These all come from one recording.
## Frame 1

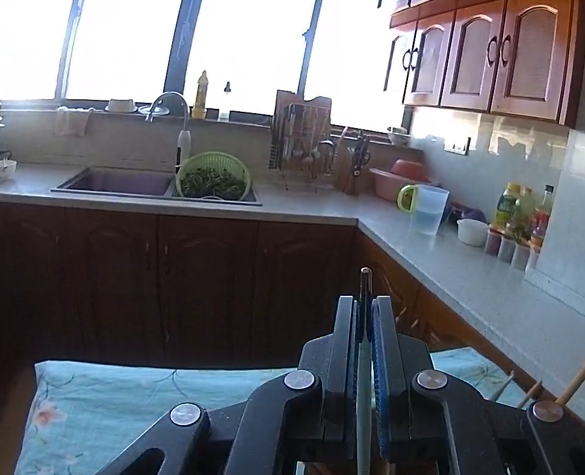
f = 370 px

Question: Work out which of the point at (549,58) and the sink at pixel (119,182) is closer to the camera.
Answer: The point at (549,58)

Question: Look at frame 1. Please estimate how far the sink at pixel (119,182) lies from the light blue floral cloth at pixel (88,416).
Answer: Approx. 4.1 ft

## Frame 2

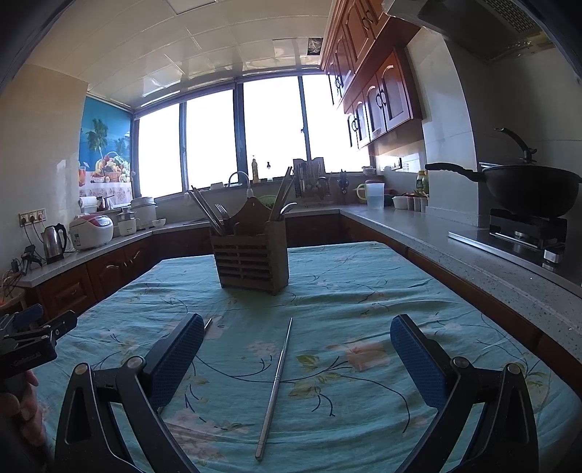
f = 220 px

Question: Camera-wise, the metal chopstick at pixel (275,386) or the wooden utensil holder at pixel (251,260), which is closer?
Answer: The metal chopstick

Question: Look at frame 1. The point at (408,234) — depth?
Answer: Approx. 4.1 ft

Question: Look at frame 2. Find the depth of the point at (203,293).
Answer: Approx. 1.5 ft

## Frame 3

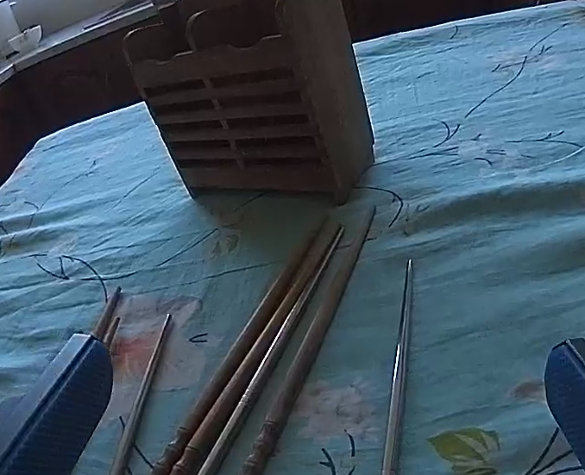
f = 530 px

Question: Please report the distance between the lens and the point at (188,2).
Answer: Approx. 1.2 ft

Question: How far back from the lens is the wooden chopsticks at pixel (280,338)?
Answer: Approx. 0.9 ft

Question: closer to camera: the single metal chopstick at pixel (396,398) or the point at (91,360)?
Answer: The point at (91,360)

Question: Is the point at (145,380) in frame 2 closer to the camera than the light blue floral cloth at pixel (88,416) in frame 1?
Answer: Yes

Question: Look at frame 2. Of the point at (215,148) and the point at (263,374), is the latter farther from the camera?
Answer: No

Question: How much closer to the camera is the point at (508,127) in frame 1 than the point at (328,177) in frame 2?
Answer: 1.7 ft

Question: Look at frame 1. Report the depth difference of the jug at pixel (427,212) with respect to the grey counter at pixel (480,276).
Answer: Approx. 1.1 ft

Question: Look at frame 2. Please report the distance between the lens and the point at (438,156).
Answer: Approx. 2.5 ft

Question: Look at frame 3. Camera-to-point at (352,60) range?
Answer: Approx. 1.1 ft

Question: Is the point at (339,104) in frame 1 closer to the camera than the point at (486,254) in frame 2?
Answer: No

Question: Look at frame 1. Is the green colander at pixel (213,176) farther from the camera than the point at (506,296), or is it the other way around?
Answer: The green colander at pixel (213,176)

